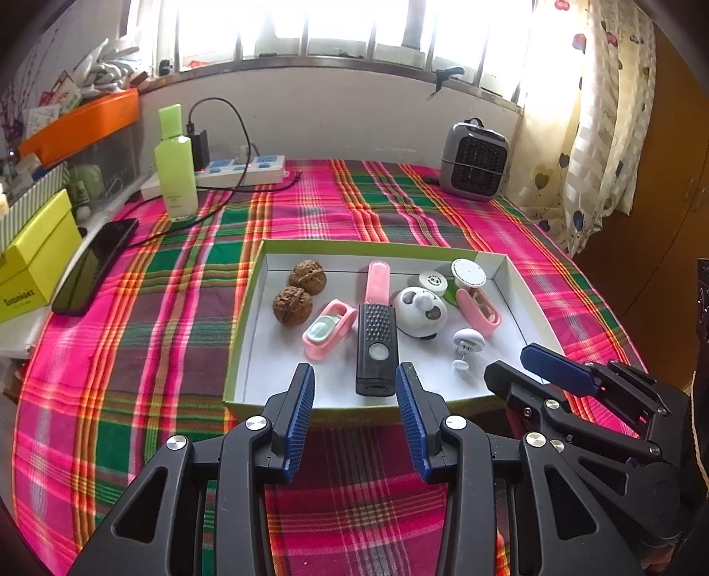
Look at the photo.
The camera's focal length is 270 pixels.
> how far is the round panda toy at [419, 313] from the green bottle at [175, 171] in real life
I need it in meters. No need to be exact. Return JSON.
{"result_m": 0.32}
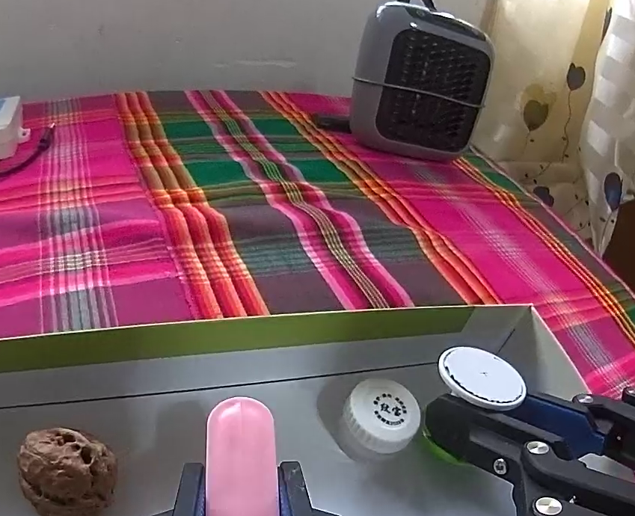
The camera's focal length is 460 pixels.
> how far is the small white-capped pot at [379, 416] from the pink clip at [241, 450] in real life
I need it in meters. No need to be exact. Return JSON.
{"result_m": 0.06}
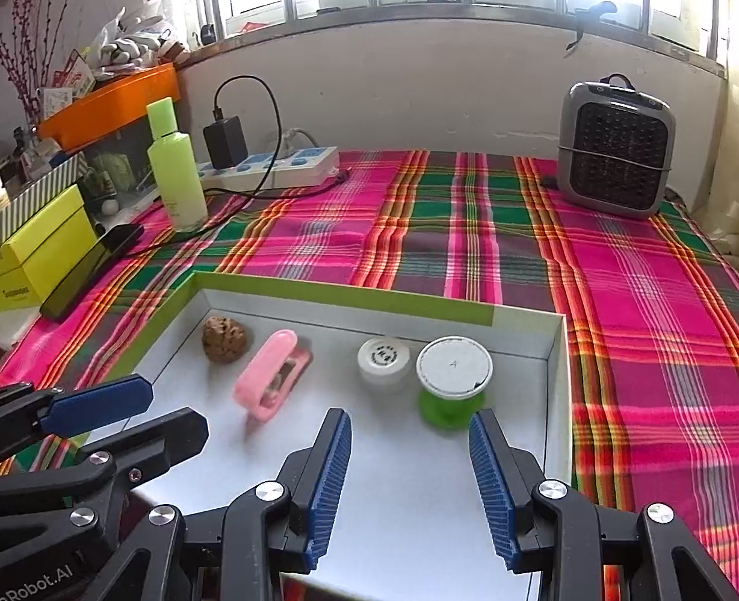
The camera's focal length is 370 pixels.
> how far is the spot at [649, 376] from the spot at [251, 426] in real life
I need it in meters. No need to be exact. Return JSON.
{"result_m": 0.23}
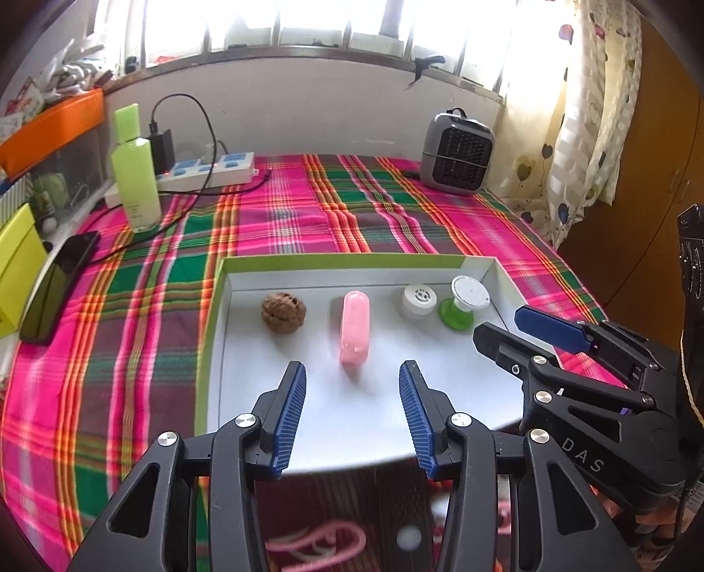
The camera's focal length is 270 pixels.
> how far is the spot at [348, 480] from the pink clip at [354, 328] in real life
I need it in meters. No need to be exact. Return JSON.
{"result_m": 0.09}
